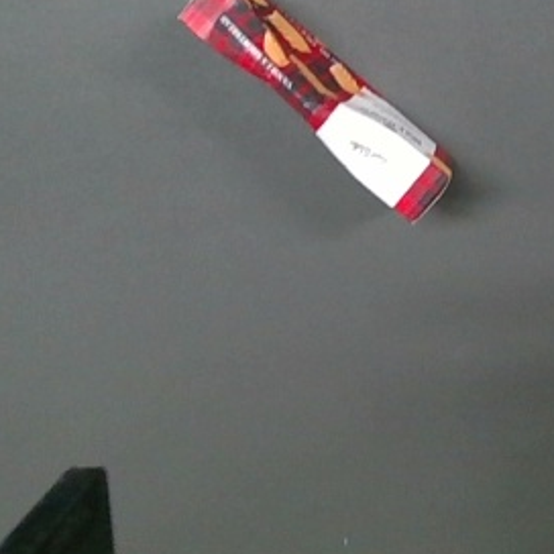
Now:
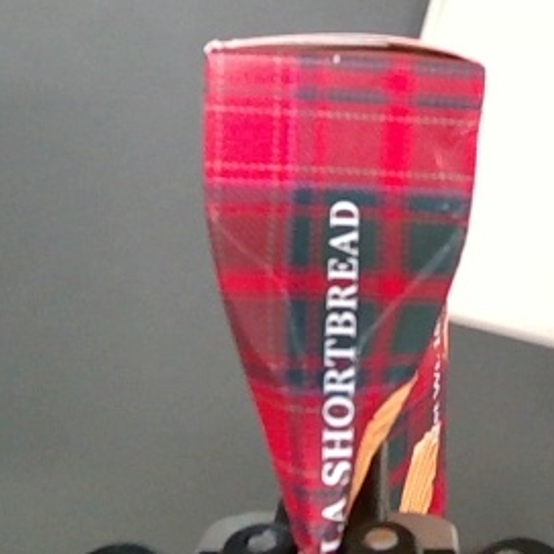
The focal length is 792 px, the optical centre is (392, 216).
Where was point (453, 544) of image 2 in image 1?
on the gripper
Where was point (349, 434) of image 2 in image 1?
moved
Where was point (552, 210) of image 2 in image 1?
out of view
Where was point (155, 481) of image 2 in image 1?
out of view
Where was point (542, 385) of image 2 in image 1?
out of view
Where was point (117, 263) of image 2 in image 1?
[526, 150]
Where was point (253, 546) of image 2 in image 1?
on the gripper
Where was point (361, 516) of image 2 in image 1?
on the gripper
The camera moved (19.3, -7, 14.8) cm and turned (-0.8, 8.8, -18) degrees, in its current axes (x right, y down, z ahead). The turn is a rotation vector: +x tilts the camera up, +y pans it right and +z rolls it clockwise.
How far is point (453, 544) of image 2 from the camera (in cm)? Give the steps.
Match in image 1: it moves with the camera, so can't triangulate
Estimated depth ~ 12.5 cm
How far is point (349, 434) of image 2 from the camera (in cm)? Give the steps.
Match in image 1: it moved, so can't triangulate
Estimated depth ~ 11.5 cm
